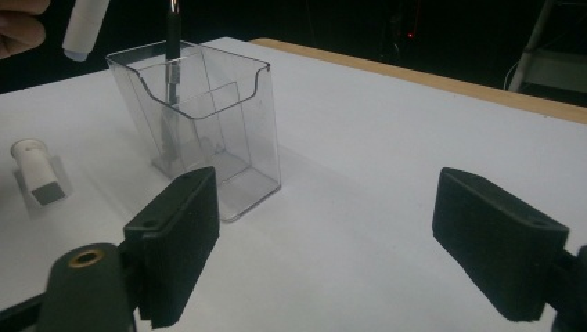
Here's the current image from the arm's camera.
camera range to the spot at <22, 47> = 20cm
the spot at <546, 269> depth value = 6cm
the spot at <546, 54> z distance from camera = 136cm
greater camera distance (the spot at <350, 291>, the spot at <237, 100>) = the spot at <237, 100>
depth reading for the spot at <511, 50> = 151cm
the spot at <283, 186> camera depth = 25cm
